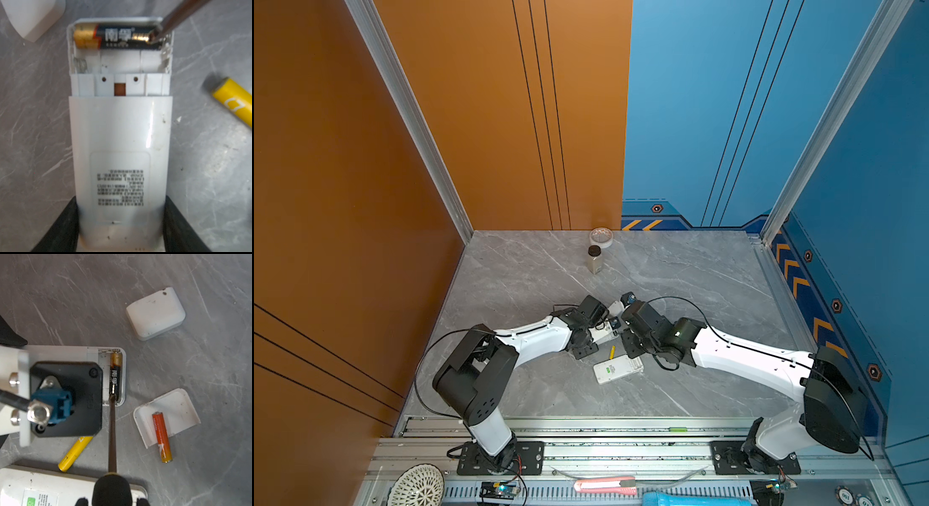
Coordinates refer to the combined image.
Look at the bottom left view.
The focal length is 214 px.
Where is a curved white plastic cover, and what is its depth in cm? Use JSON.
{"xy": [176, 407], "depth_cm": 20.7}
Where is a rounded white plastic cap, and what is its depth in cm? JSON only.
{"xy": [155, 313], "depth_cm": 21.6}
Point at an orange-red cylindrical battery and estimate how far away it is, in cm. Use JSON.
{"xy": [161, 436], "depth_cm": 19.7}
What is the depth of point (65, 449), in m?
0.210
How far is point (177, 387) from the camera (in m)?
0.214
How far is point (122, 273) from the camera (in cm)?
24.0
